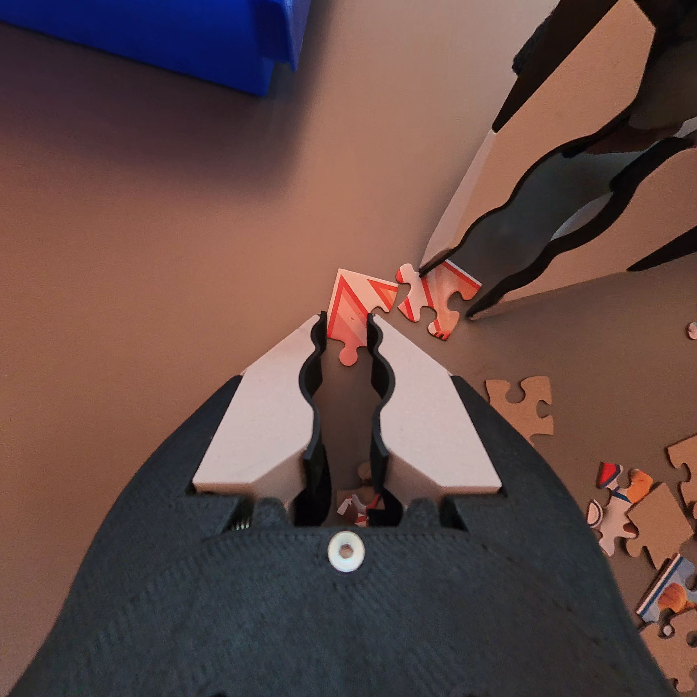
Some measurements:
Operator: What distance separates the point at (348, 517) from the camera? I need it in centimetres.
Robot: 15.1 cm
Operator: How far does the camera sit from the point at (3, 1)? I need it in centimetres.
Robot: 12.9 cm
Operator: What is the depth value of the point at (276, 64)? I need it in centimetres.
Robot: 15.6 cm
